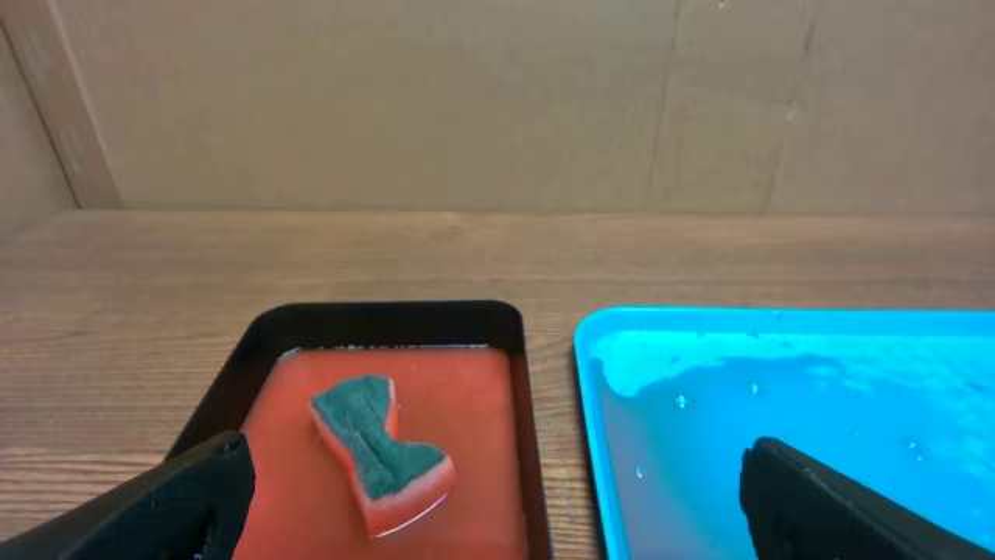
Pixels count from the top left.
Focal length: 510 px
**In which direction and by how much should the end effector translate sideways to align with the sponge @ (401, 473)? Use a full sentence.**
The sideways correction needed to align the end effector with the sponge @ (401, 473) is 4.8 centimeters to the left.

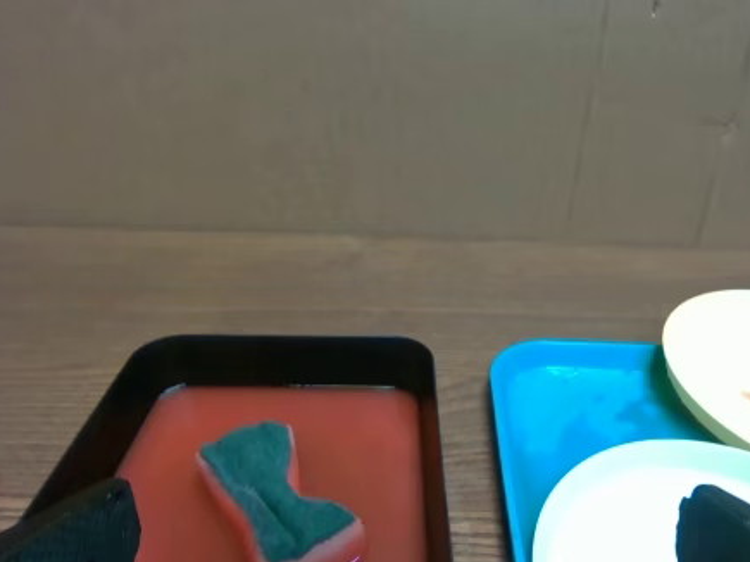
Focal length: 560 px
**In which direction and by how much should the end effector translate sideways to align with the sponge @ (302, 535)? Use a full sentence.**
The sideways correction needed to align the end effector with the sponge @ (302, 535) is 4.7 centimeters to the left.

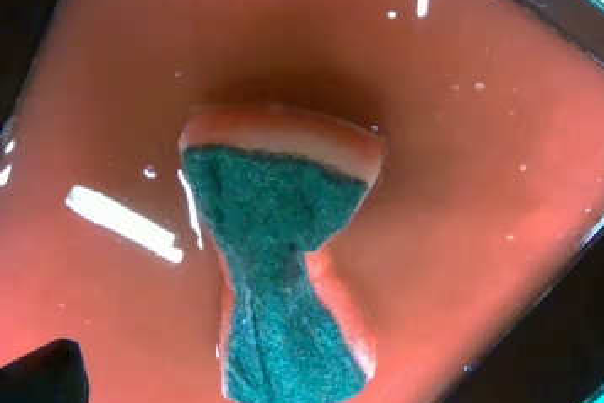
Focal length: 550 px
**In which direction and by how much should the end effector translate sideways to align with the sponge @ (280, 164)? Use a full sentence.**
The sideways correction needed to align the end effector with the sponge @ (280, 164) is 1.7 centimeters to the left.

